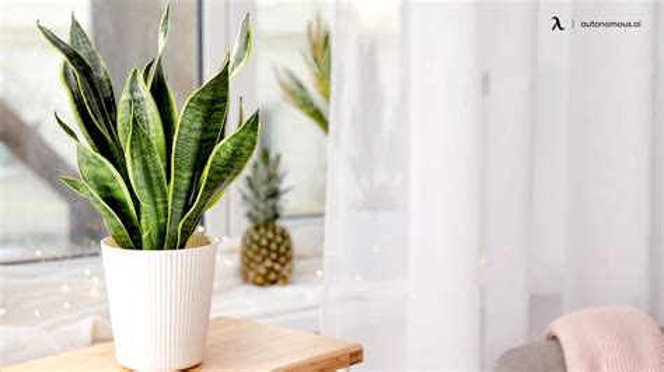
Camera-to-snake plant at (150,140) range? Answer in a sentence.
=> That's 1.78 m.
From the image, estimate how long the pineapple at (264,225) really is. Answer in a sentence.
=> It measures roughly 0.28 m.
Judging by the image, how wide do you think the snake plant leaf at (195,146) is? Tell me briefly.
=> About 0.05 m, judging by the image.
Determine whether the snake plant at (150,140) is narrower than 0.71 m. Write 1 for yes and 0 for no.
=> 1
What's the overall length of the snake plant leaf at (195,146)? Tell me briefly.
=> close to 0.27 m
